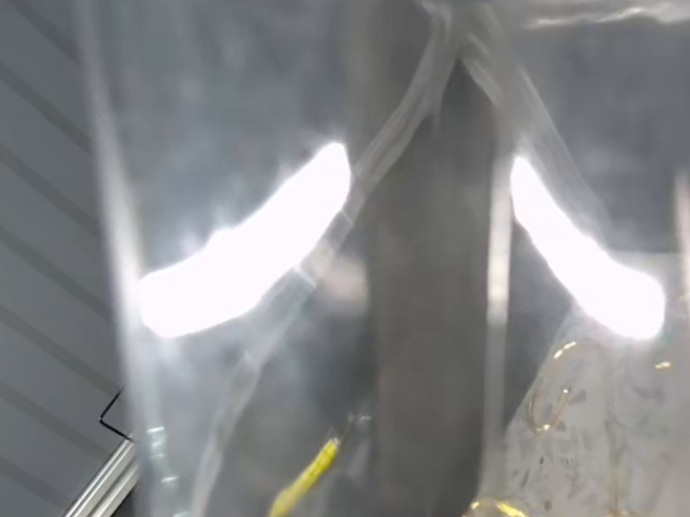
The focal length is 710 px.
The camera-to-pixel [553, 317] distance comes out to 134 mm.
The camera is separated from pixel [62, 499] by 777 mm.
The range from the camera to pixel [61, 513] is 776 mm.
